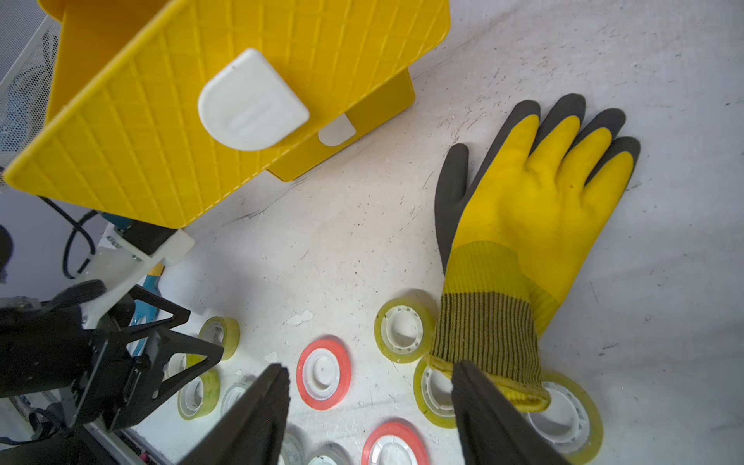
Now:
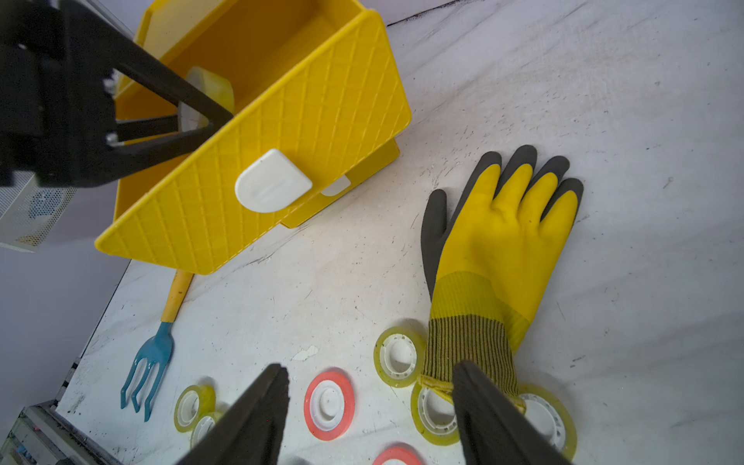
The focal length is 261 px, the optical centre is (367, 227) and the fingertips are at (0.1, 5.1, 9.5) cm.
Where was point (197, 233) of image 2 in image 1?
[156, 174]
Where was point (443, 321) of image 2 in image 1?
[460, 297]
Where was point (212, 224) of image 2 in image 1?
[175, 161]
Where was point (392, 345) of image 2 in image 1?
[395, 317]
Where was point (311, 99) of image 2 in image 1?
out of view
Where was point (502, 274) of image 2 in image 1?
[532, 247]
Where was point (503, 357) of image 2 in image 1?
[527, 342]
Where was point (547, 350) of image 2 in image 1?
[574, 334]
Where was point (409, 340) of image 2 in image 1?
[415, 313]
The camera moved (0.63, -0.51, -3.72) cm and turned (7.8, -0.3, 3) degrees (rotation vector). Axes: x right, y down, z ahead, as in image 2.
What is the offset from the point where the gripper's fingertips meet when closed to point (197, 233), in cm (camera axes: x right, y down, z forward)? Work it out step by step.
Match in image 1: (156, 174)
Lens distortion: small
Corrected for the turn = (156, 174) rotated by (-7.8, 0.3, -3) degrees = (160, 221)
Disparity in x = 160 - 197 = -37 px
Pixels from centre = 160 - 367 = -207 px
Depth = (focal length * move right - pixels from centre * move ahead) / disparity = (261 * 0.63 - (-207) * (-3.72)) / (-37) = (164.43 - 770.04) / (-37) = -605.61 / (-37) = 16.4 cm
Right of the camera = (x - centre x) * depth / focal length = (197 - 367) * 16.4 / 261 = -10.7 cm
Down from the camera = (y - centre y) * depth / focal length = (233 - 227) * 16.4 / 261 = 0.4 cm
From the fingertips = (right, down, depth) - fingertips = (-10.7, 0.4, 16.4) - (0.1, 5.1, 9.5) = (-10.8, -4.7, 6.9) cm
Between the fingers? no
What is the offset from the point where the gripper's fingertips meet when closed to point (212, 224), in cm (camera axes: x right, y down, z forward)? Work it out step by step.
Match in image 1: (175, 161)
Lens distortion: small
Corrected for the turn = (175, 161) rotated by (-7.8, 0.3, -3) degrees = (179, 208)
Disparity in x = 179 - 212 = -33 px
Pixels from centre = 179 - 367 = -188 px
Depth = (focal length * move right - pixels from centre * move ahead) / disparity = (261 * 0.63 - (-188) * (-3.72)) / (-33) = (164.43 - 699.36) / (-33) = -534.93 / (-33) = 16.2 cm
Right of the camera = (x - centre x) * depth / focal length = (212 - 367) * 16.2 / 261 = -9.6 cm
Down from the camera = (y - centre y) * depth / focal length = (224 - 227) * 16.2 / 261 = -0.2 cm
From the fingertips = (right, down, depth) - fingertips = (-9.6, -0.2, 16.2) - (0.1, 5.1, 9.5) = (-9.7, -5.3, 6.7) cm
Between the fingers? no
